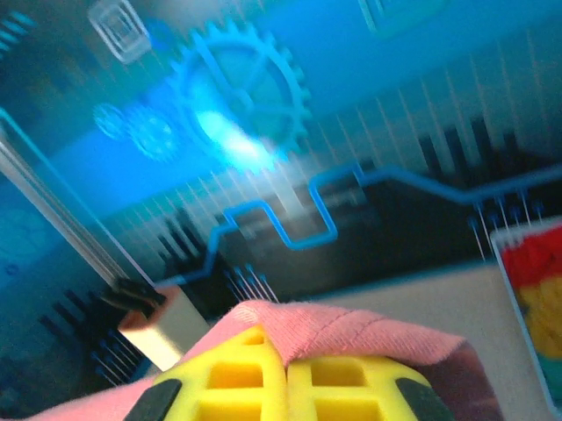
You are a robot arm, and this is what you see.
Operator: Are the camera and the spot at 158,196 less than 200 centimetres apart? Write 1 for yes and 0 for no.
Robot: 1
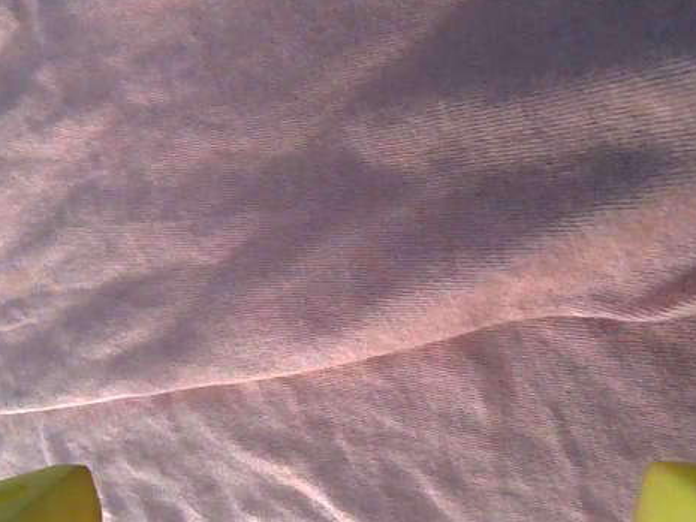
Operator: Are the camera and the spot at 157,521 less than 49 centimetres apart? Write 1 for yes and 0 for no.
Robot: 1
